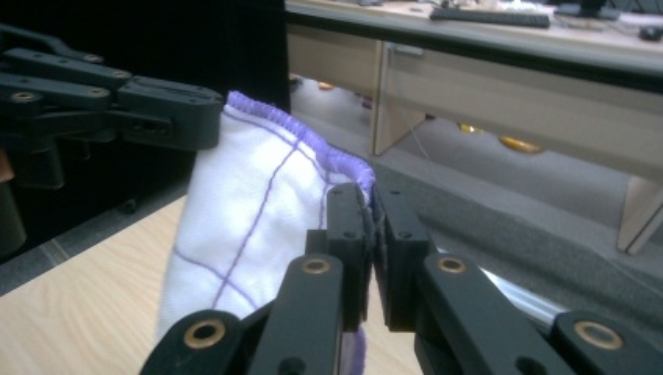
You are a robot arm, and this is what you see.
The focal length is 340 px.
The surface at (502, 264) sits 1.30m from the camera.
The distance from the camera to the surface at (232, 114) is 0.16m.
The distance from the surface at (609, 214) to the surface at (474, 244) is 0.68m.
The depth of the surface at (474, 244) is 1.38m.
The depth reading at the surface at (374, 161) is 1.86m.
